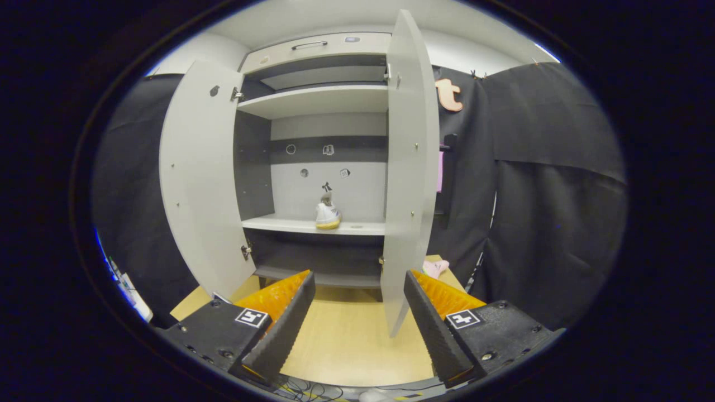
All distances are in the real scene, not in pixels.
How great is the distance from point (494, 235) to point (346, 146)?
110.1 cm

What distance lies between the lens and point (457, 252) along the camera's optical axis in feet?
3.475

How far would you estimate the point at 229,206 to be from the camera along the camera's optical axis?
1.427ft

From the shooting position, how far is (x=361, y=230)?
48.3cm

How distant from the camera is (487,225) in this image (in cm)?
96.6

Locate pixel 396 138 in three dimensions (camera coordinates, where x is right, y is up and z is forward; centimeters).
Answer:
(7.4, 15.0, 32.3)

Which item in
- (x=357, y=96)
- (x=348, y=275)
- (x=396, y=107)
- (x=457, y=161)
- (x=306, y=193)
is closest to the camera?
(x=396, y=107)

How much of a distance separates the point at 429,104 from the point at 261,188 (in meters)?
0.652

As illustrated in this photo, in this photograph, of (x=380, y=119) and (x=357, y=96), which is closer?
(x=357, y=96)

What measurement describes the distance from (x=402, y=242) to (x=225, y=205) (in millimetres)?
486

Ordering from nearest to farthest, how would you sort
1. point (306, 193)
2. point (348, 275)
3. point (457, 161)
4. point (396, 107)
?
point (396, 107) < point (348, 275) < point (306, 193) < point (457, 161)

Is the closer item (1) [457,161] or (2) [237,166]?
(2) [237,166]

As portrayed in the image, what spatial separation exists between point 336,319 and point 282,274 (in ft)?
0.839

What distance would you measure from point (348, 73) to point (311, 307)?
983 millimetres

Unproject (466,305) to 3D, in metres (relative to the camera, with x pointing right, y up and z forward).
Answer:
(0.065, -0.069, 0.077)

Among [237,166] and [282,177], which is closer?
[237,166]

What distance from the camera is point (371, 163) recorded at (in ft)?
2.185

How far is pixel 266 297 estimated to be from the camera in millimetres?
91

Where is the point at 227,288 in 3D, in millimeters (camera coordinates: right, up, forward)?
(-396, -286, 367)

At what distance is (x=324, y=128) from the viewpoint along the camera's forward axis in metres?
0.631

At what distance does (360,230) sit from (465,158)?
83.8 cm

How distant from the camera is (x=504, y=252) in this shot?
81.3cm

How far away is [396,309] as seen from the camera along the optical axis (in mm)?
278
